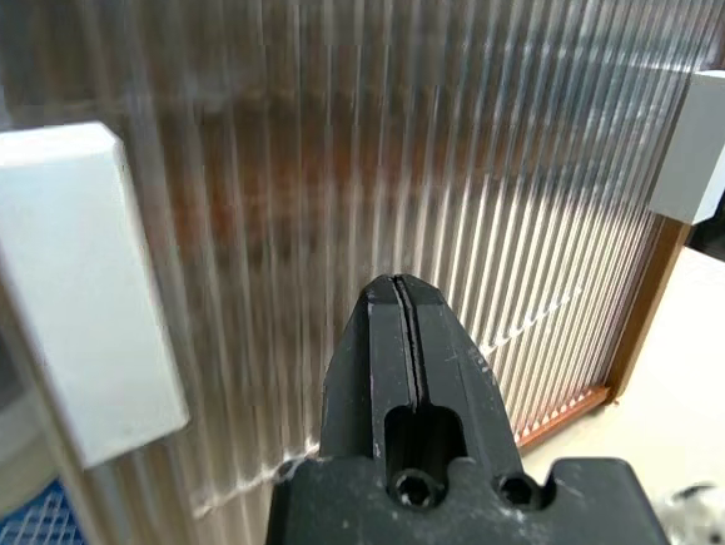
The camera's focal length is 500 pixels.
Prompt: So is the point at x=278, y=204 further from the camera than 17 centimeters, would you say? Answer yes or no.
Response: No

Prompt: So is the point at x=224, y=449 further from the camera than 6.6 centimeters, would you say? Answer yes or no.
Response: Yes

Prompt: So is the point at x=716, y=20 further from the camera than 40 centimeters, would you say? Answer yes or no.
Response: No

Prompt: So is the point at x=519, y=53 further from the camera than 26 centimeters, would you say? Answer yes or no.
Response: No

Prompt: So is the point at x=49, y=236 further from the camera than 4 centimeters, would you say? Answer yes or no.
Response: Yes

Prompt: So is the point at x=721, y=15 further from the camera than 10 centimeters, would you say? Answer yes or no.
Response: Yes

